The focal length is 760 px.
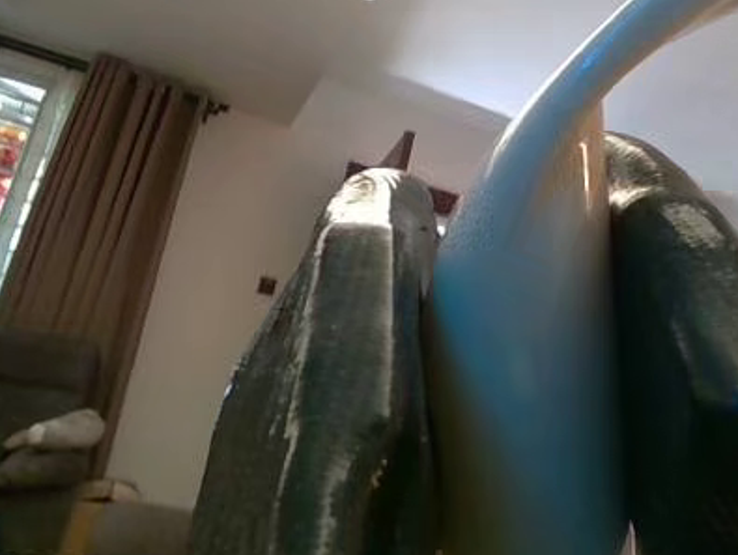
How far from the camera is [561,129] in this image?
0.070m

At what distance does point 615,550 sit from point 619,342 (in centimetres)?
2.0

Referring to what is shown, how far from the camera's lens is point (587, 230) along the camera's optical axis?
0.228 feet

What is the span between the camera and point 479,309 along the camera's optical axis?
69 mm

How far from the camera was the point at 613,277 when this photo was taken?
0.234 ft

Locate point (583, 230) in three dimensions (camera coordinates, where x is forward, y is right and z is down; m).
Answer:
(0.069, 0.020, -0.004)

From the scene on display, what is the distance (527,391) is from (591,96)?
0.030m

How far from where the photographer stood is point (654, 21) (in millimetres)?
72

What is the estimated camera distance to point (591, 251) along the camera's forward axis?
0.069 m

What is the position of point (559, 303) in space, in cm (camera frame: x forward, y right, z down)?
(6.9, 1.7, 0.2)

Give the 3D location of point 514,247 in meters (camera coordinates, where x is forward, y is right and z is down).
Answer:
(0.068, 0.013, -0.003)

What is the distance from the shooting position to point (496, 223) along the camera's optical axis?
69 mm

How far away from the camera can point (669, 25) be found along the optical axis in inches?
2.83

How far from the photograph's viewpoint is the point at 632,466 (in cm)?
6.9

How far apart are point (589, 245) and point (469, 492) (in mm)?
26

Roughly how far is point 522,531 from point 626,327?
21mm
